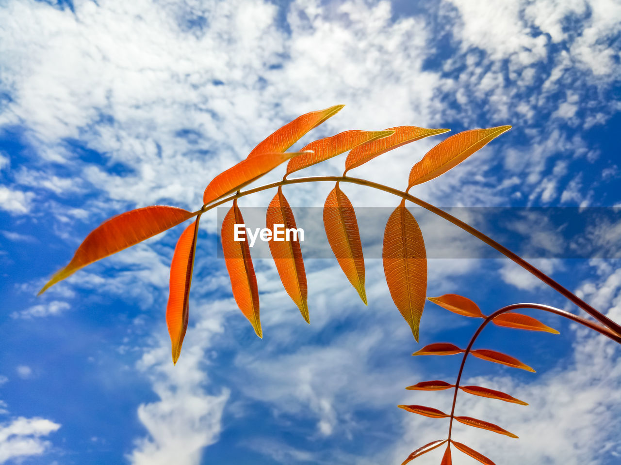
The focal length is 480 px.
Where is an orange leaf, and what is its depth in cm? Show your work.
Location: (120, 236)
Endpoints: (38, 294), (187, 210)
Apparent size = sqrt((187 - 38)^2 + (294 - 210)^2) = 171 px
Physical size ≈ 7.0 cm
Depth = focal length * physical size / apparent size = 480 * 7.0 / 171 = 19.6 cm
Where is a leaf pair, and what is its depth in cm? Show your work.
Location: (498, 320)
Endpoints: (428, 298), (558, 332)
Apparent size = sqrt((558 - 428)^2 + (332 - 298)^2) = 134 px
Physical size ≈ 9.0 cm
Depth = focal length * physical size / apparent size = 480 * 9.0 / 134 = 32.2 cm
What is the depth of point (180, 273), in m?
0.224
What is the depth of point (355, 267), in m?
0.278
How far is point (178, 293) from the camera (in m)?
0.224
